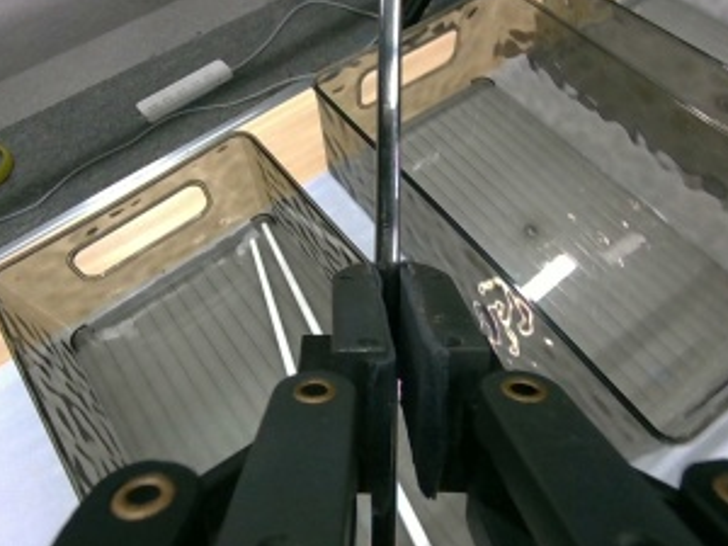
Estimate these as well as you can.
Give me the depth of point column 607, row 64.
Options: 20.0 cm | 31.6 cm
31.6 cm

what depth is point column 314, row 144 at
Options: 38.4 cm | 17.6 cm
38.4 cm

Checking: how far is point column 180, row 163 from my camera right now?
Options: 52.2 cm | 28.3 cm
28.3 cm

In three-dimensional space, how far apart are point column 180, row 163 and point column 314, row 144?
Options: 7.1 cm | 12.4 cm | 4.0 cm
12.4 cm

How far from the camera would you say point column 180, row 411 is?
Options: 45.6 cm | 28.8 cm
28.8 cm

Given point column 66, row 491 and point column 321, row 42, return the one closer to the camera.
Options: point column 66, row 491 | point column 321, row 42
point column 66, row 491

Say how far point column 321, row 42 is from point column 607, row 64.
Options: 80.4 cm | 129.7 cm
129.7 cm

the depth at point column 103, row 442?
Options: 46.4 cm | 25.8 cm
25.8 cm

